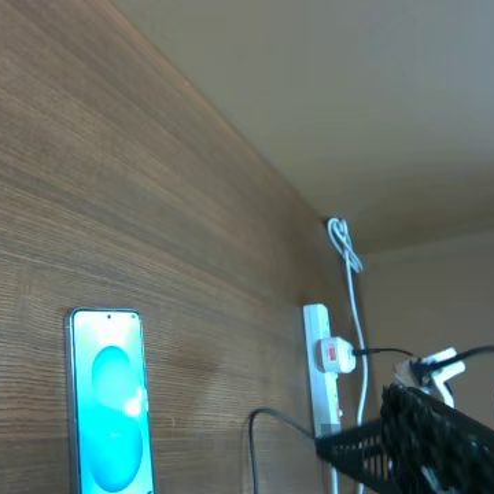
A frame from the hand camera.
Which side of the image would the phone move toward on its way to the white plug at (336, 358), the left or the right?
right
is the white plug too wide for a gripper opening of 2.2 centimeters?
yes
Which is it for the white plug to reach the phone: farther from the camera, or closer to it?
closer
